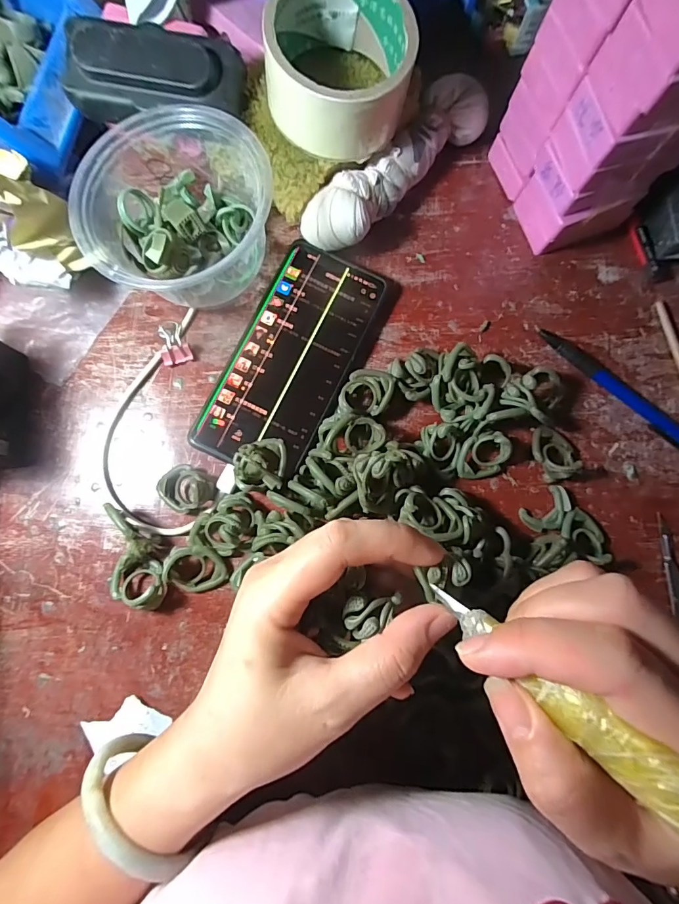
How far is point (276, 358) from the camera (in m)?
0.282
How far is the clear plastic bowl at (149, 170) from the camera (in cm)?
26.8
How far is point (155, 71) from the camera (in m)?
0.246
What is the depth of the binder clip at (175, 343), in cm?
28.8
